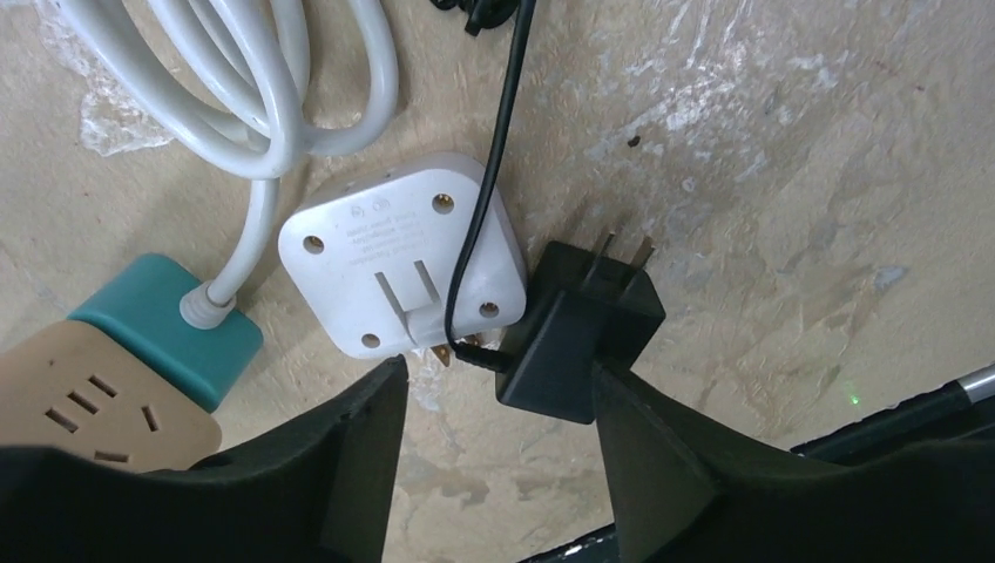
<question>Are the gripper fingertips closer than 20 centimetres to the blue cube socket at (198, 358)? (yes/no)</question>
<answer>Yes.</answer>
